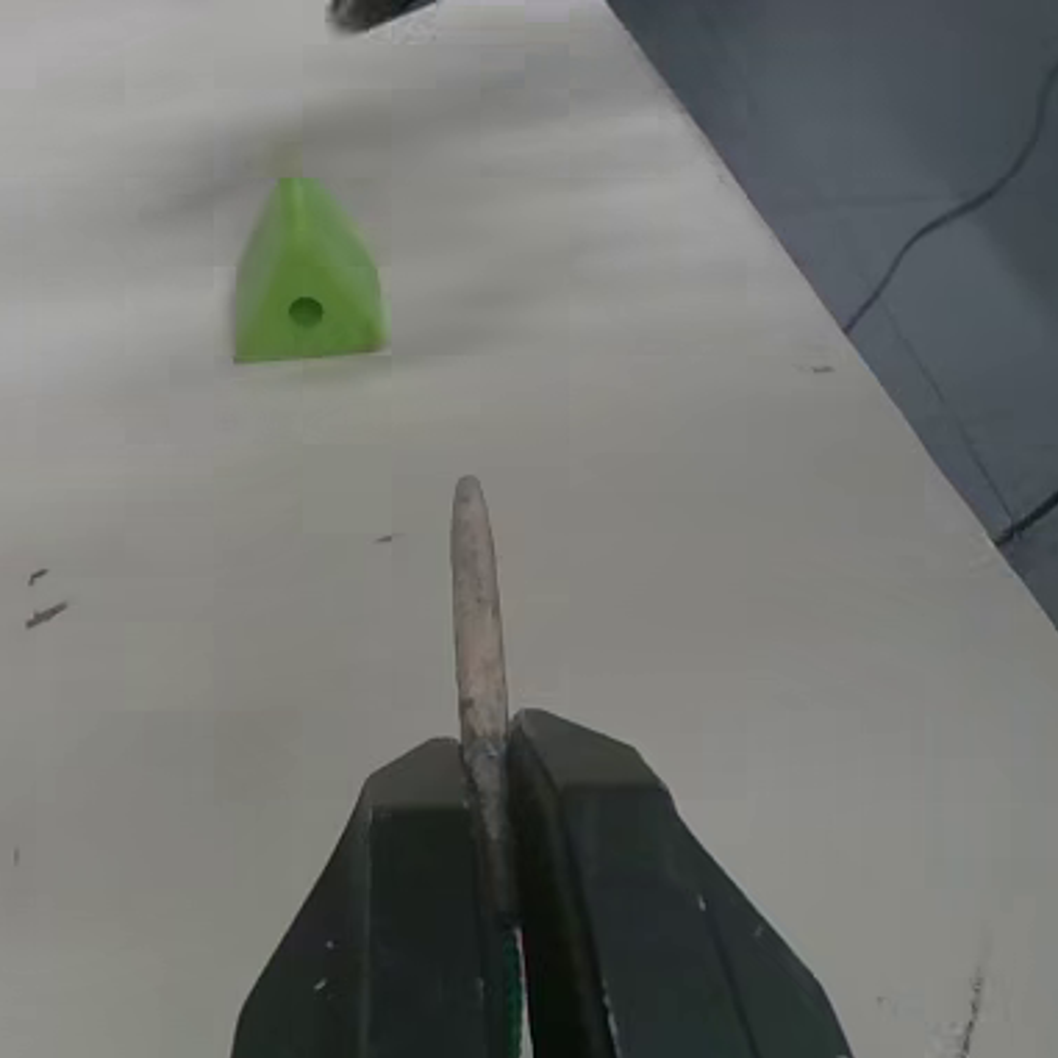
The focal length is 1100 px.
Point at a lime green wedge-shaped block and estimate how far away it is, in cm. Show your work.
Location: (309, 279)
Edge pixels: (309, 181), (309, 356)
Apparent size = 356 − 181 = 175 px
True size ≈ 3.7 cm
Distance = focal length × true size / apparent size = 1100 × 3.7 / 175 = 23.3 cm
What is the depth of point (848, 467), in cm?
20.2
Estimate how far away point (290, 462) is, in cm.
21.1
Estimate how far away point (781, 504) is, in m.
0.197
